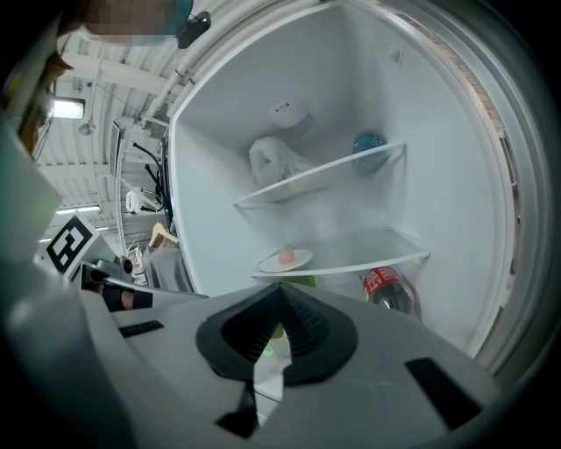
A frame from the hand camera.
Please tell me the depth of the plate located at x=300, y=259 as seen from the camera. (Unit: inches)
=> 13.6 inches
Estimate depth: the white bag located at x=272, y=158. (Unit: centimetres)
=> 37.9 centimetres
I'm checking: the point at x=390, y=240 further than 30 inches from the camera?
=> nope
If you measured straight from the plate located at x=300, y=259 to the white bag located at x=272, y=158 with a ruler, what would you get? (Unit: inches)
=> 12.0 inches
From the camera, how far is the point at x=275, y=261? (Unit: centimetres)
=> 37.6 centimetres
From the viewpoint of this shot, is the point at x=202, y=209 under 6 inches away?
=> nope
